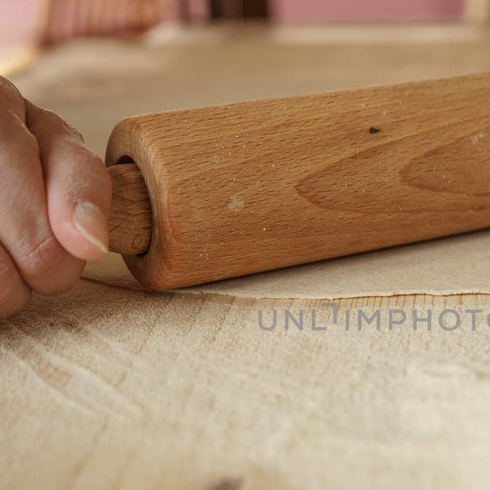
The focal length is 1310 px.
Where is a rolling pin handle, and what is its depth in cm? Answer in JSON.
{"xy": [129, 211], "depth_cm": 42.4}
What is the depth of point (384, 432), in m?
0.356
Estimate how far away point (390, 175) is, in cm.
46.3
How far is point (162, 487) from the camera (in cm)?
34.0
